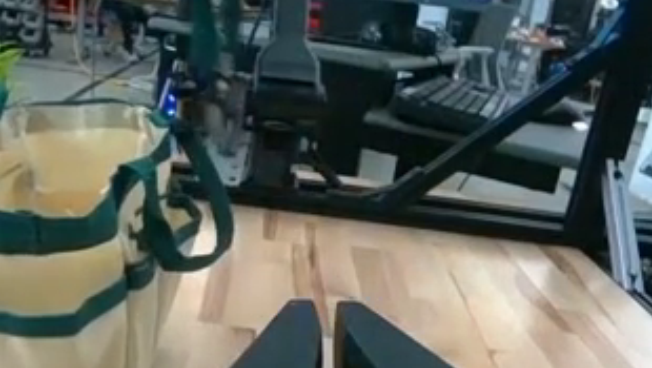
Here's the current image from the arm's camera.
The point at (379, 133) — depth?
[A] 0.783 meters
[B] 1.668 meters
[A]
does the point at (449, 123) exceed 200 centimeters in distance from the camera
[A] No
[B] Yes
[A]
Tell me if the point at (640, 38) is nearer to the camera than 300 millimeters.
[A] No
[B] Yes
[A]
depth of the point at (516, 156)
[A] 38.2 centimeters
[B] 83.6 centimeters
[B]
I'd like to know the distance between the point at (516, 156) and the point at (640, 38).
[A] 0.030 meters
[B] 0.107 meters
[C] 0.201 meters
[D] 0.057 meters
[C]
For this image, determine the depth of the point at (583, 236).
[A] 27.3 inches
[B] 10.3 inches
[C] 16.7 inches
[A]
